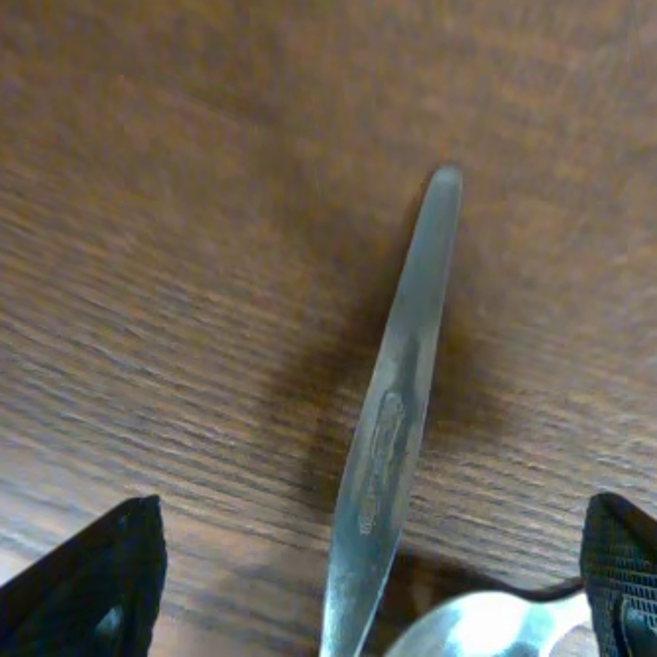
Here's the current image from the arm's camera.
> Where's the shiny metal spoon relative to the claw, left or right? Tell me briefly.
Right, as far as I can tell.
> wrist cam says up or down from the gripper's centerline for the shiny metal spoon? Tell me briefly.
Looks like down.
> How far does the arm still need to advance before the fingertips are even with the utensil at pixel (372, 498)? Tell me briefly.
0.018 m forward.
